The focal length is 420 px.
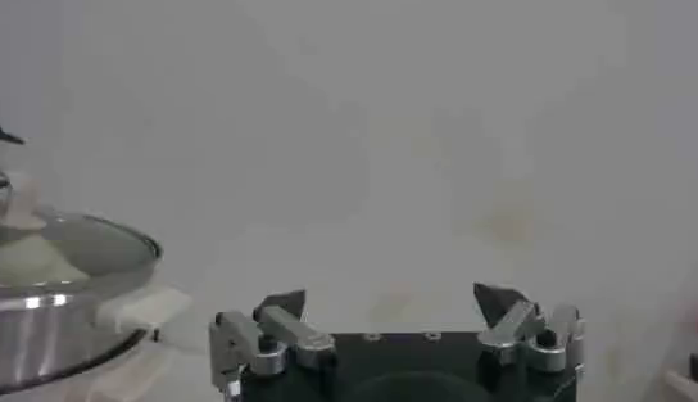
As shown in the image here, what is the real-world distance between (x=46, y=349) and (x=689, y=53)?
2.763ft

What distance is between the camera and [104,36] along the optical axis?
26.99 inches

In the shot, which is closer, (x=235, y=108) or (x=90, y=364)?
(x=90, y=364)

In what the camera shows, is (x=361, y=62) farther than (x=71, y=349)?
Yes

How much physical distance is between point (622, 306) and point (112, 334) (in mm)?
685

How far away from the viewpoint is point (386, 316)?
0.671 m

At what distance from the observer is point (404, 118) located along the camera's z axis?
642 mm

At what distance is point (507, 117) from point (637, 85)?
201 millimetres

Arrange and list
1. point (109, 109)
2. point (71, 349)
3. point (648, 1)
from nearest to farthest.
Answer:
point (71, 349) < point (648, 1) < point (109, 109)

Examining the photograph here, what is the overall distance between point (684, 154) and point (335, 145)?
53.6 cm

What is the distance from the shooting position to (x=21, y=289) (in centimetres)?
28.4

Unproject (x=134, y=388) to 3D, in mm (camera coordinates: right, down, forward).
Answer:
(-179, 156, 359)

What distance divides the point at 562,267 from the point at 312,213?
15.83 inches

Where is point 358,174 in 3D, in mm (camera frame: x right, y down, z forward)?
(16, -42, 657)

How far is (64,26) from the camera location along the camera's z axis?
2.269ft

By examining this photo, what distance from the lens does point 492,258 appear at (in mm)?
646

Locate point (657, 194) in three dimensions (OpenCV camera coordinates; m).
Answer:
(0.476, -0.010, 0.612)

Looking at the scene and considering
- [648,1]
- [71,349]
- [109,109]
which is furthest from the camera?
[109,109]

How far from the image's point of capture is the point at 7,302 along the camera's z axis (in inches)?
10.98

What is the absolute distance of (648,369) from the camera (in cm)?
63.4

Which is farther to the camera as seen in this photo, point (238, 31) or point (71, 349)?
point (238, 31)

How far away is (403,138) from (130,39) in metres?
0.465

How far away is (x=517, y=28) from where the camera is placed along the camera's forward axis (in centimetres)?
61.3
